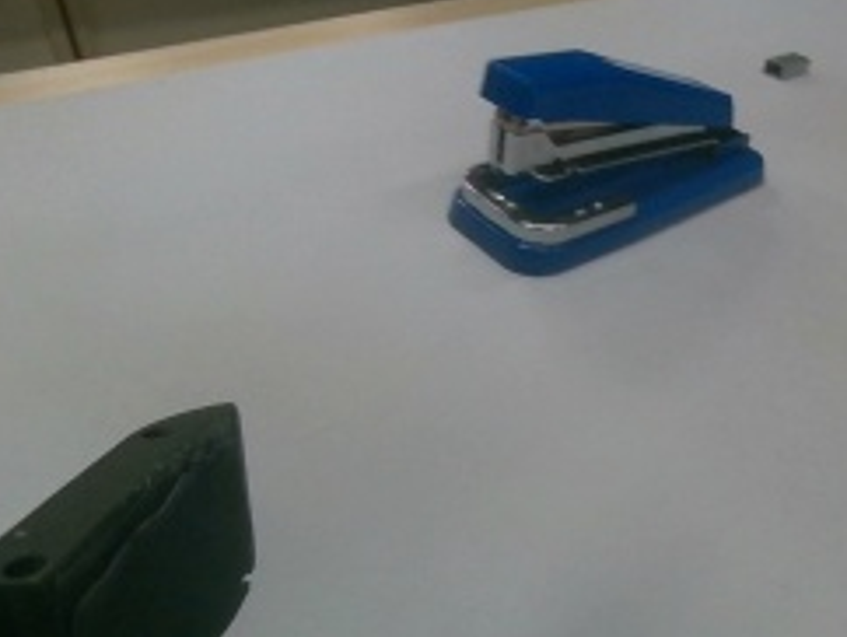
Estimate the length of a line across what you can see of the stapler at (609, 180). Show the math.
True size: about 6.6 cm
Edge pixels: (590, 258), (637, 68)
Size in pixels = sqrt((637 - 590)^2 + (258 - 68)^2) = 196 px
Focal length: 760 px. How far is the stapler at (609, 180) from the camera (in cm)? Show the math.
Distance from the camera = focal length * true size / size in pixels = 760 * 6.6 / 196 = 25.6 cm
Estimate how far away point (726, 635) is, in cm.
16.8
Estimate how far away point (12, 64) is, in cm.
123.9
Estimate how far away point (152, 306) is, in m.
0.240
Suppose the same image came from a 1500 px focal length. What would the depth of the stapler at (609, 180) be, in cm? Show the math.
Distance from the camera = focal length * true size / size in pixels = 1500 * 6.6 / 196 = 50.5 cm
